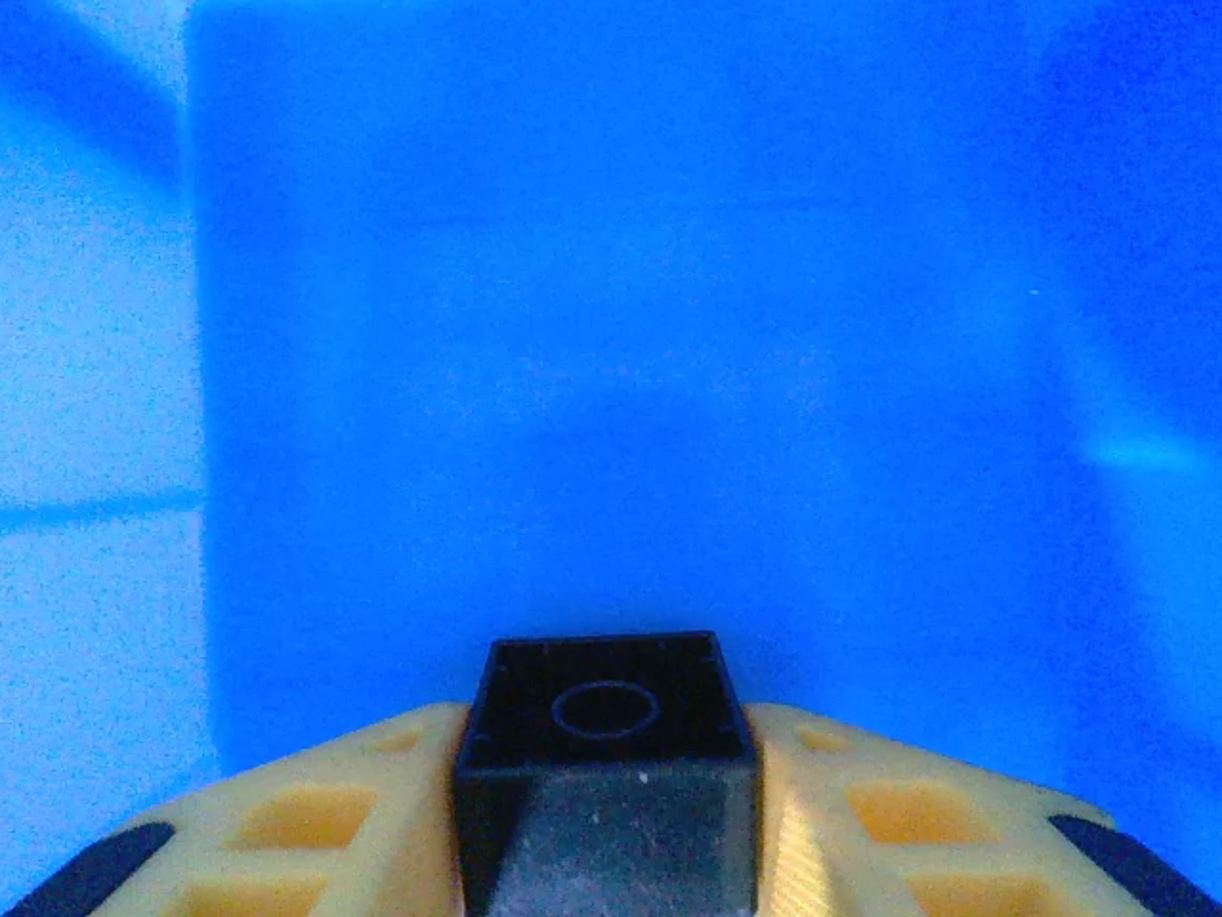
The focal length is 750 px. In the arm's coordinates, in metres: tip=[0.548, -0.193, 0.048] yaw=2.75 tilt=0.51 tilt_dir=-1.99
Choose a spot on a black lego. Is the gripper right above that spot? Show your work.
Black lego: pixel (608, 717)
Where the gripper would land: (606, 744)
Error right in the picture ≈ -0.001 m
Error up in the picture ≈ 0.004 m
Picture right, in the arm's axes = (cos(yaw), sin(yaw)) = (cos(2.75), sin(2.75)) = (-0.924, 0.382)
Picture up, in the arm's axes = (-sin(yaw), cos(yaw)) = (-0.382, -0.924)
Move = error right × picture right + error up × picture up = -0.001 × (-0.924, 0.382) + 0.004 × (-0.382, -0.924) = (-0.001, -0.004) m
Goal = tip + move = (0.548, -0.193) + (-0.001, -0.004) = (0.547, -0.197) m
Length of the move = √((-0.001)² + (-0.004)²) = 0.004 m
Lined up (within 0.02 m)? 0.004 < 0.02, so yes
